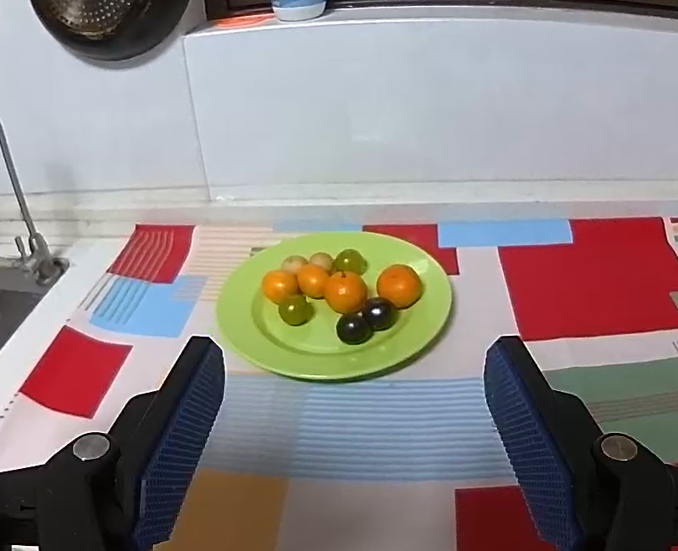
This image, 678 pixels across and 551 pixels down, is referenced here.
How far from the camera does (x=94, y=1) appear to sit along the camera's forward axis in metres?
0.443

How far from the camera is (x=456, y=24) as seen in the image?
0.467m

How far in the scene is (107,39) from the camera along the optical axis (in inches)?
18.82

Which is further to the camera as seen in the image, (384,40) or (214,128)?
(214,128)

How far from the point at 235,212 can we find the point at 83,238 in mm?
236

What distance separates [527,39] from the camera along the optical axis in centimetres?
46.6

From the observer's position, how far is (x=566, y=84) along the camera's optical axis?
487 millimetres

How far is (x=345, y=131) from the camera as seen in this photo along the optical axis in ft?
1.804

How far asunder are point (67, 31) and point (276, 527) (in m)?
0.529

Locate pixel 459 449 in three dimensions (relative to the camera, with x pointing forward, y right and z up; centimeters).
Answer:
(35.3, 8.6, -12.8)

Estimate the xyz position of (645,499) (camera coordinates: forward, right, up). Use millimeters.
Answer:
(64, 46, -36)

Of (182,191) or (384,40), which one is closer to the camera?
(384,40)

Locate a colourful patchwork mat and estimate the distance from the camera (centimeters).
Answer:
[598,284], 48.6 centimeters

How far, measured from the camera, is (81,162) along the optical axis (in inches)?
24.07

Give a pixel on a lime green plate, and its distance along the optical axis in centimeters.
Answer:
(414,342), 42.7 centimeters

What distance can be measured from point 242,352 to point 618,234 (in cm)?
43.1

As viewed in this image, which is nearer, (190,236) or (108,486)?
(108,486)

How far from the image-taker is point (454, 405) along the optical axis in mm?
386

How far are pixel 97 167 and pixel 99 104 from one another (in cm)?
8.9
